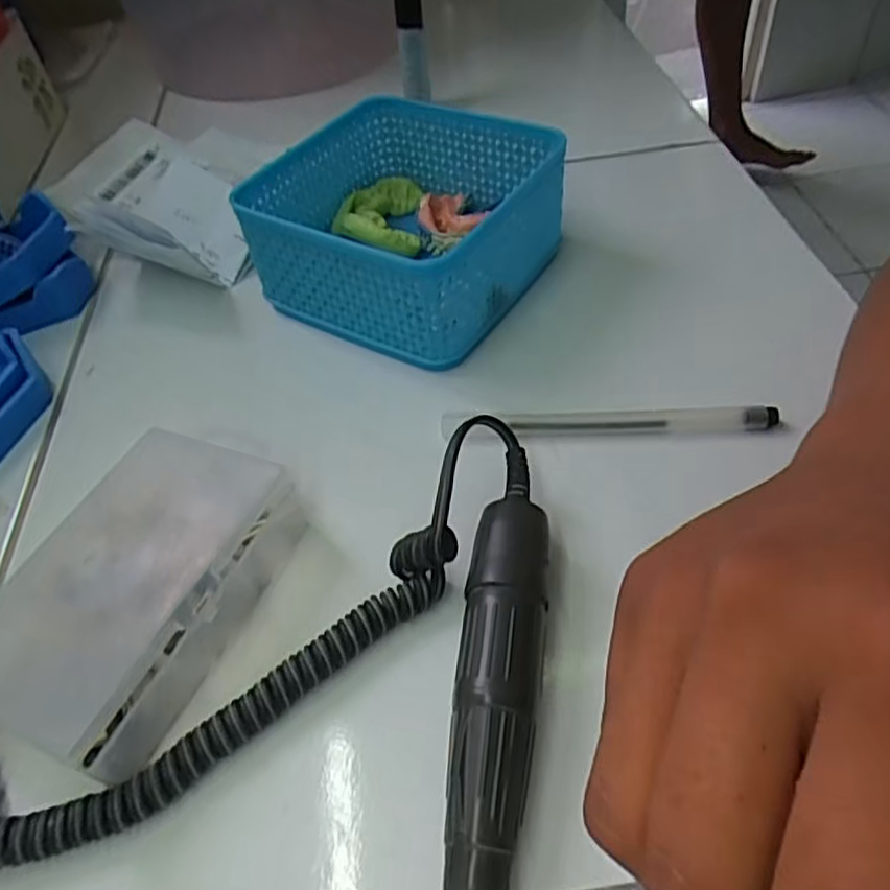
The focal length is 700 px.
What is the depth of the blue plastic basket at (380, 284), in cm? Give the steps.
Endpoints: (229, 199), (563, 199)
Actual size ≈ 17.5 cm
Apparent size = 563 - 229 = 334 px
Depth = focal length · actual size / apparent size = 700 · 17.5 / 334 = 36.7 cm
